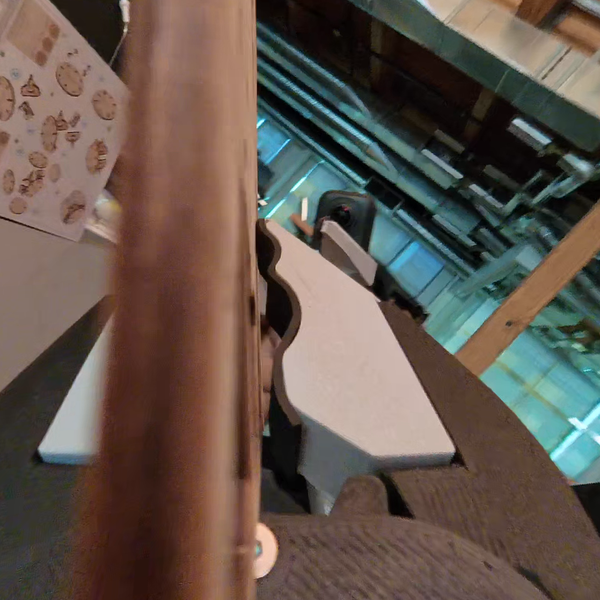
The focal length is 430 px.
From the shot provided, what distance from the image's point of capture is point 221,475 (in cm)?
5.1

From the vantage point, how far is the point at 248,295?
6.9cm

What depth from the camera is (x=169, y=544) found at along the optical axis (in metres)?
0.045

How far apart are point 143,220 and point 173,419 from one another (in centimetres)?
2.3

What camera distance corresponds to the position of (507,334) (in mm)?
2941

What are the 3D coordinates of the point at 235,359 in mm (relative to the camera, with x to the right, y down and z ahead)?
(-9, 7, 57)

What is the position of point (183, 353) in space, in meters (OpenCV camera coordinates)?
(-0.014, 0.006, 0.051)

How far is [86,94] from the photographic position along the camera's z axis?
0.365 meters

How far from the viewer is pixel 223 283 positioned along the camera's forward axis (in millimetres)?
54

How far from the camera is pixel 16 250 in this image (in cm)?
31.0

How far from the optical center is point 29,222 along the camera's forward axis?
36.4 cm

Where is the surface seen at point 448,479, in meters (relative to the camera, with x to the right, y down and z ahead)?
(0.020, 0.025, 0.067)

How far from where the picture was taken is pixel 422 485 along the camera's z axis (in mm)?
66
